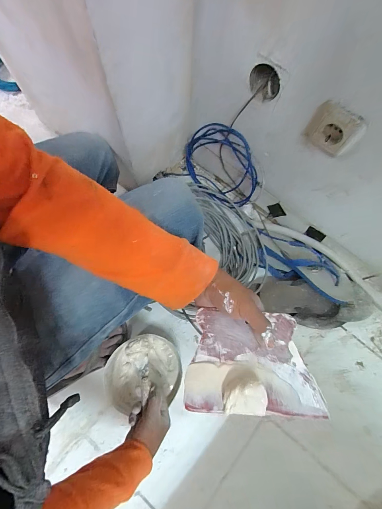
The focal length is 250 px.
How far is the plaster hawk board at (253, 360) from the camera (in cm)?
31.0
